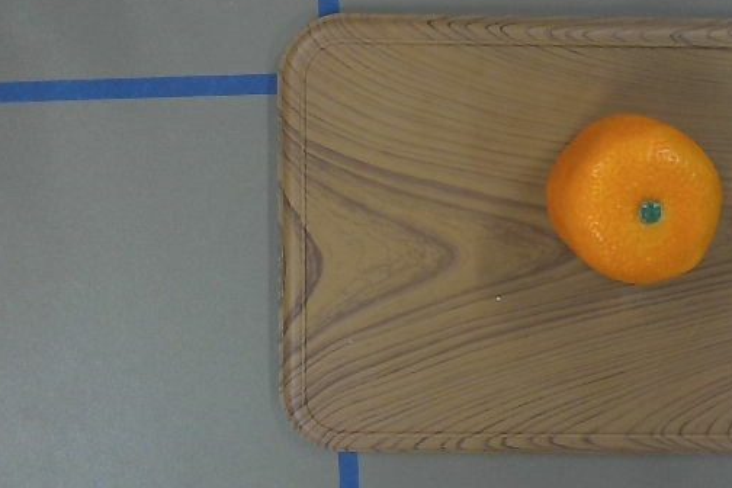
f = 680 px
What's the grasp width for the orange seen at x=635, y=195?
72 millimetres
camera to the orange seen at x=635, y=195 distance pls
278 millimetres
